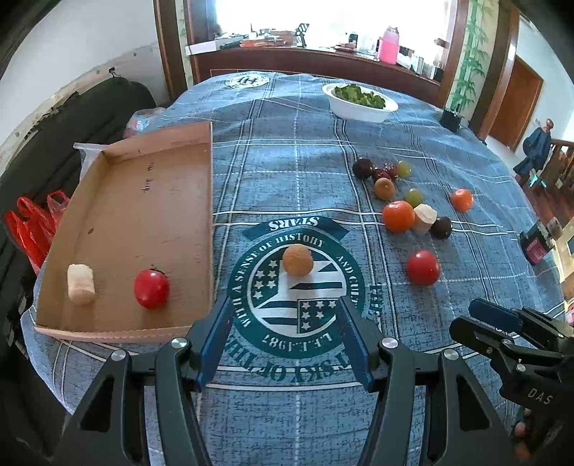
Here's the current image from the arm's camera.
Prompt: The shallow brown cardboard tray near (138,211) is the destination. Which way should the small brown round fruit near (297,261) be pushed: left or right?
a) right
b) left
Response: b

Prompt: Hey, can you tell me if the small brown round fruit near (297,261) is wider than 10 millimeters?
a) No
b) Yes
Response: b

